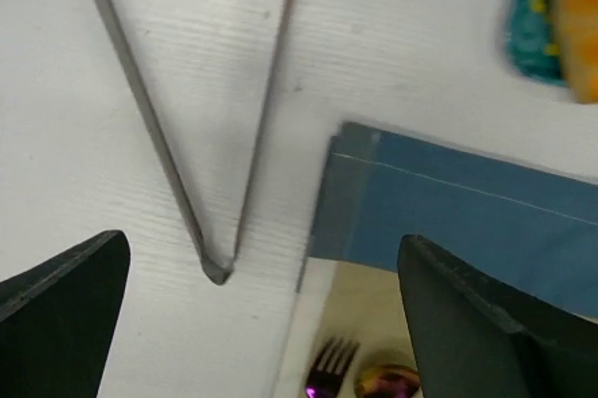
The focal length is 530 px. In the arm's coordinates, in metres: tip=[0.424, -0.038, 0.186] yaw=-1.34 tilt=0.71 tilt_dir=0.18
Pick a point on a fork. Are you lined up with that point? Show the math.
Fork: at (329, 370)
Spot straight below the gripper: (261, 161)
Error right in the picture ≈ 0.044 m
Error up in the picture ≈ -0.134 m
Picture right, in the arm's axes = (cos(yaw), sin(yaw)) = (cos(-1.34), sin(-1.34)) = (0.229, -0.973)
Picture up, in the arm's axes = (-sin(yaw), cos(yaw)) = (0.973, 0.229)
Move = error right × picture right + error up × picture up = 0.044 × (0.229, -0.973) + (-0.134) × (0.973, 0.229) = (-0.120, -0.073) m
New position = tip + move = (0.424, -0.038) + (-0.120, -0.073) = (0.304, -0.111) m
Distance to move = √((-0.120)² + (-0.073)²) = 0.140 m
Lined up (within 0.02 m)? 0.140 ≥ 0.02, so no
